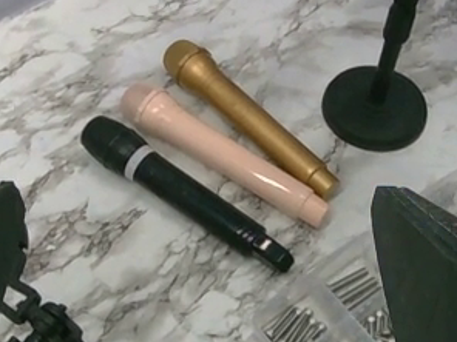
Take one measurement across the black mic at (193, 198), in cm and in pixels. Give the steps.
True size ~ 23.4 cm
Opposite edges: (86, 127), (292, 263)
Size in pixels = sqrt((292 - 86)**2 + (263 - 127)**2) = 247 px
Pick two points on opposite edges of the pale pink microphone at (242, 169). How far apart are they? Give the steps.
True size ~ 23.4 cm
Opposite edges: (125, 92), (322, 222)
Size in pixels = sqrt((322 - 125)**2 + (222 - 92)**2) = 236 px
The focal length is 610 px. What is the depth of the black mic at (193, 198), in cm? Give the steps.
Depth = focal length * true size / size in pixels = 610 * 23.4 / 247 = 57.8 cm
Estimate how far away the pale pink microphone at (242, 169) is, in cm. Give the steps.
Depth = focal length * true size / size in pixels = 610 * 23.4 / 236 = 60.5 cm
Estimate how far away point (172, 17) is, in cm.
74.3
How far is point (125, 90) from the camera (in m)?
0.619
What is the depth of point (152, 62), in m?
0.695
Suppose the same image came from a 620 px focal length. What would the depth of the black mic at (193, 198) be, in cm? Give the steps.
Depth = focal length * true size / size in pixels = 620 * 23.4 / 247 = 58.7 cm
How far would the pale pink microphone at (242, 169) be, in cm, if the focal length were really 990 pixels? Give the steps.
Depth = focal length * true size / size in pixels = 990 * 23.4 / 236 = 98.2 cm
